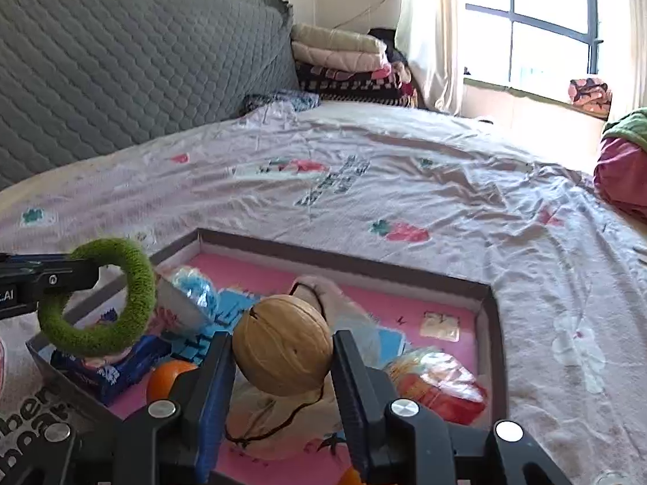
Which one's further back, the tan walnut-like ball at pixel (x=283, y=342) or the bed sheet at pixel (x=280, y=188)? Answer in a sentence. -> Given the tan walnut-like ball at pixel (x=283, y=342) and the bed sheet at pixel (x=280, y=188), the farther one from the lens is the bed sheet.
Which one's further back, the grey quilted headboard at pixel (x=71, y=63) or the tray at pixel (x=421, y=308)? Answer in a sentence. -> Given the grey quilted headboard at pixel (x=71, y=63) and the tray at pixel (x=421, y=308), the farther one from the lens is the grey quilted headboard.
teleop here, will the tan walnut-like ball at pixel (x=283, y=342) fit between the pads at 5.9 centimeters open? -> yes
